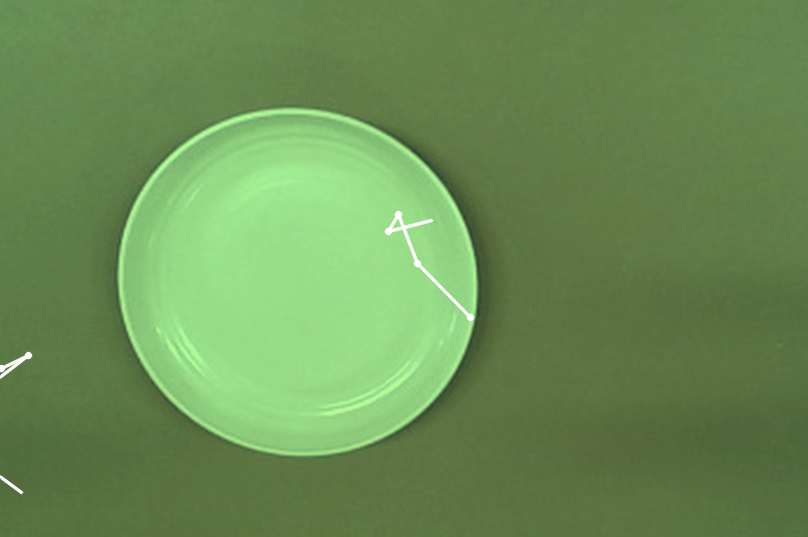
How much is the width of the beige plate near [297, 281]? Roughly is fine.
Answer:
0.20 meters
